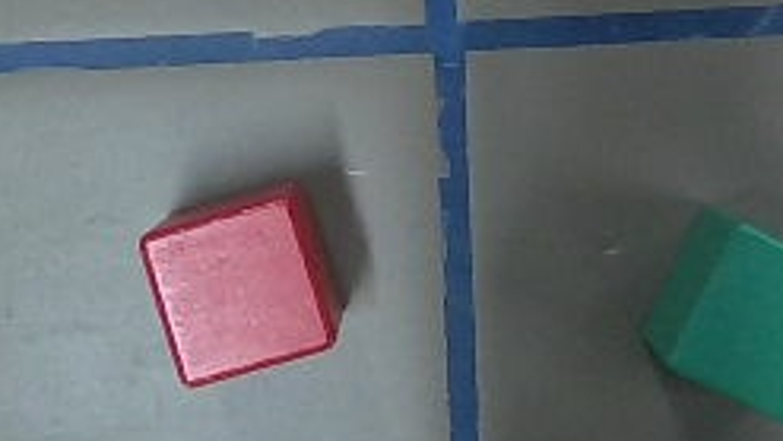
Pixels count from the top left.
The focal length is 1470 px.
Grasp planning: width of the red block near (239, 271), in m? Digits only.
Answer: 0.051
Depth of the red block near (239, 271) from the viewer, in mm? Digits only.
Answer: 440
